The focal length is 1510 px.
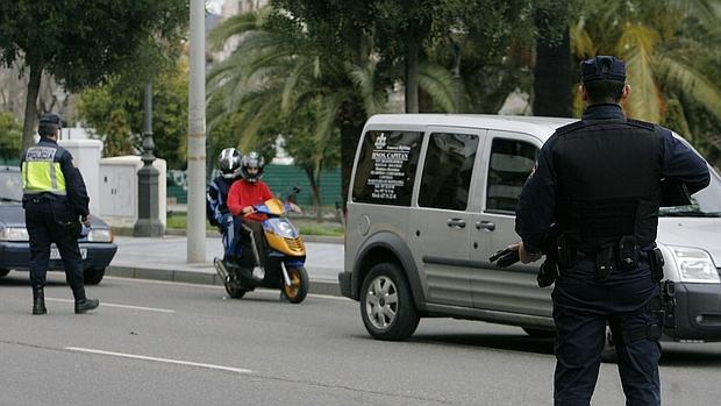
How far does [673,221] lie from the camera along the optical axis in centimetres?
1079

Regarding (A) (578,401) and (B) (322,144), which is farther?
(B) (322,144)

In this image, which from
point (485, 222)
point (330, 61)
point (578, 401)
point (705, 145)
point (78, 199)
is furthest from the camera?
point (705, 145)

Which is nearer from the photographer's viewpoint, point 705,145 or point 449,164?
point 449,164

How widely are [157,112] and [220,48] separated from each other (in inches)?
829

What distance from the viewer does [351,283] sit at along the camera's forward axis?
1261cm

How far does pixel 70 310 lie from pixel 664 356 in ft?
20.1

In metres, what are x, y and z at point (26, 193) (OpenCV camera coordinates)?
(-3.07, -0.09, 13.88)

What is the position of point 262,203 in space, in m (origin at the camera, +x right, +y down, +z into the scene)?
(-1.07, 0.00, 16.44)

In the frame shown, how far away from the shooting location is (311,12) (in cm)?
1869

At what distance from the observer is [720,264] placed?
10320 millimetres

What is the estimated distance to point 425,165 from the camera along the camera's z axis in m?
12.1

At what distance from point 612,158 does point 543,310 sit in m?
5.19

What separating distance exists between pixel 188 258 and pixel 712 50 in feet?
45.8

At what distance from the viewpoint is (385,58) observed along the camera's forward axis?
20.1m

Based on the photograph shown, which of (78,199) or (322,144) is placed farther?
(322,144)

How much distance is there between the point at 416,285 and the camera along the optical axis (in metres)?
11.9

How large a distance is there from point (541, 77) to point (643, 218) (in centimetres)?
1480

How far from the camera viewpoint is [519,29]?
59.7 ft

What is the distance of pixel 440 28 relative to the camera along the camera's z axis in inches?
709

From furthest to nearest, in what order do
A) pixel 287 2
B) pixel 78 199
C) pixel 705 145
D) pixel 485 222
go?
pixel 705 145 > pixel 287 2 > pixel 78 199 > pixel 485 222

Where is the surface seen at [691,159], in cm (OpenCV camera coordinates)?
(134, -17, 611)

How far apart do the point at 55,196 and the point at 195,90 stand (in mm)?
6730
